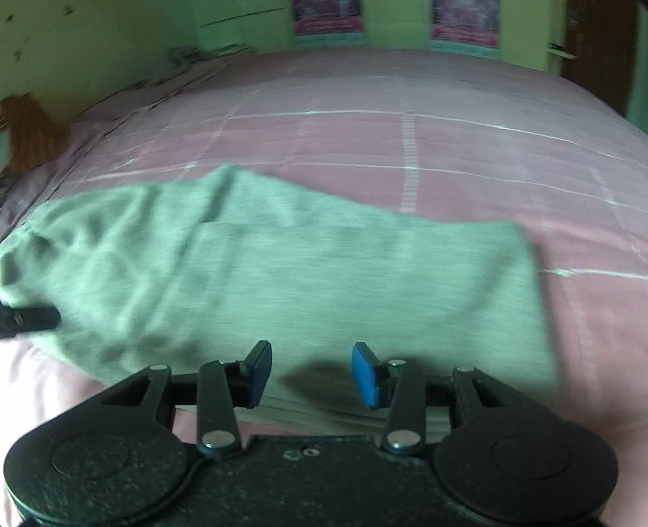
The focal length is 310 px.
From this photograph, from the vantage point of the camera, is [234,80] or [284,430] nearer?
[284,430]

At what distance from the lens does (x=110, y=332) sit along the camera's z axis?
219 millimetres

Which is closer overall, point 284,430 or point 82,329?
point 284,430

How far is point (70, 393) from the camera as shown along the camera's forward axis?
179mm

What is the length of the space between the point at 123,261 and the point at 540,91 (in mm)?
970

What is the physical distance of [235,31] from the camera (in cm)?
141.5

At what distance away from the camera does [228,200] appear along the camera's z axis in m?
0.317

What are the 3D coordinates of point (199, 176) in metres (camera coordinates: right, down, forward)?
(-0.161, -0.115, 0.378)

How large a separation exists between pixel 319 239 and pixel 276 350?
0.326 ft

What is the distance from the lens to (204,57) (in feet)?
3.440

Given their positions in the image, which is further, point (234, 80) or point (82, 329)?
point (234, 80)

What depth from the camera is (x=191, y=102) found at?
2.108 feet

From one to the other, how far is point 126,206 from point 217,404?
378 millimetres

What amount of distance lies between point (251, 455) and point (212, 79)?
3.612 ft

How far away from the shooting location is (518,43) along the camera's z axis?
1.178 meters

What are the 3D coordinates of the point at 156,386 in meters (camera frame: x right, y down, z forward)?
(-0.046, 0.033, 0.072)

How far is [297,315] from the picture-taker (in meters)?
0.216
